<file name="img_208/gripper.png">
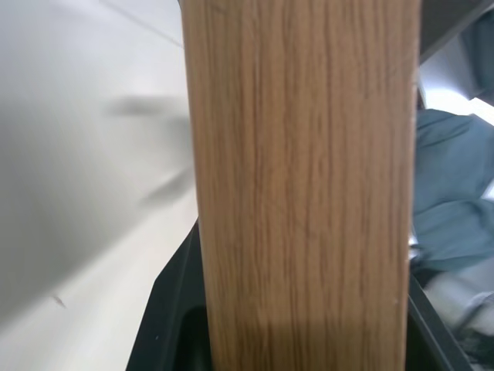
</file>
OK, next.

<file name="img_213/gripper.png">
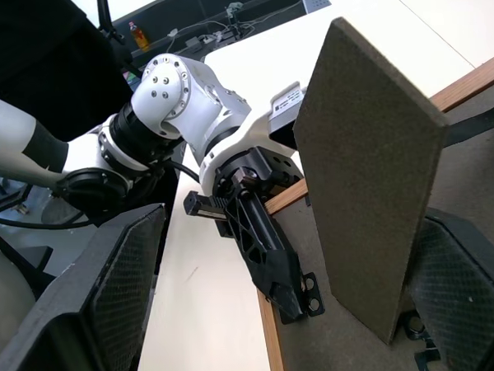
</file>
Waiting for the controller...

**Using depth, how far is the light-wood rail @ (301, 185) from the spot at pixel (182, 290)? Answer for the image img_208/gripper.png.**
1.3 inches

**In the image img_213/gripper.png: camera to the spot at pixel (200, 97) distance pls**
9.9 inches

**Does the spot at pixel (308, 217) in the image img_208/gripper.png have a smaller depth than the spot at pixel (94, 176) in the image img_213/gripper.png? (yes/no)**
Yes

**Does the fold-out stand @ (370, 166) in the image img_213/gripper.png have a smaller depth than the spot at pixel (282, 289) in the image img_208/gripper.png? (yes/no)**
No

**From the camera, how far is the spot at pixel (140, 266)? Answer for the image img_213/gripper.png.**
3.1 inches

